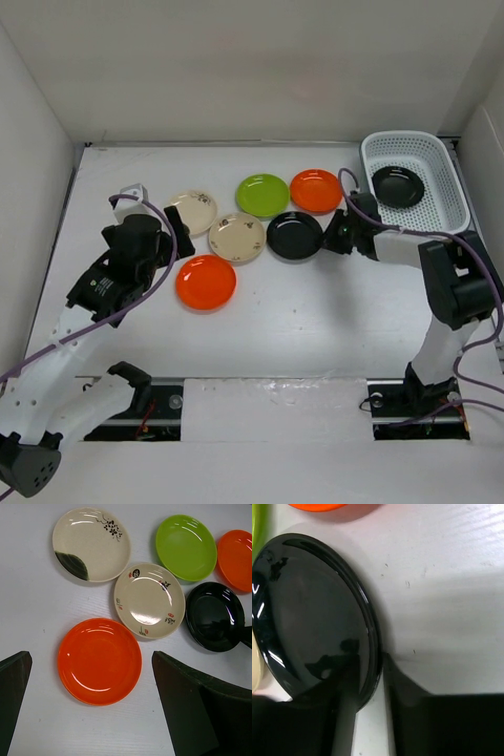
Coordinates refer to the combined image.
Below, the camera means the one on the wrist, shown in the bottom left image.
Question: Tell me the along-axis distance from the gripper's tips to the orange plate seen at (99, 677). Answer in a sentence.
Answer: For the fingertips to be even with the orange plate seen at (99, 677), the arm must advance 8.5 cm.

